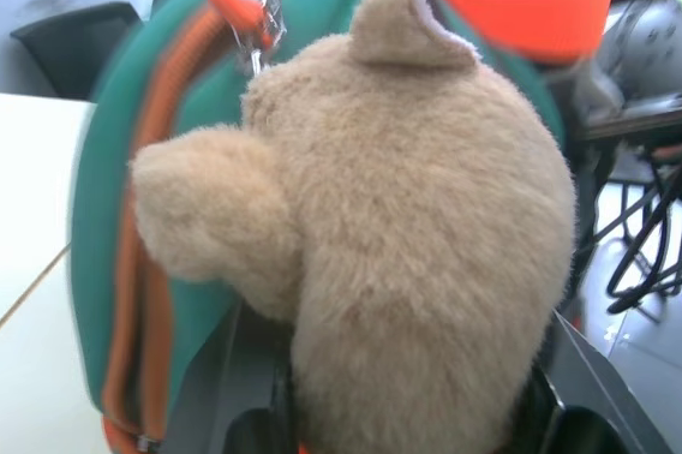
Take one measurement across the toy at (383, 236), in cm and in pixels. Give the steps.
Actual size ≈ 6.3 cm
Endpoints: (258, 74), (513, 404)
Size in the image = √((513 - 258)² + (404 - 74)²) = 417 px
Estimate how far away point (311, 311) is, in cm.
6.2
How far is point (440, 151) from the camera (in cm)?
6.4
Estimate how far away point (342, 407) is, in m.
0.06
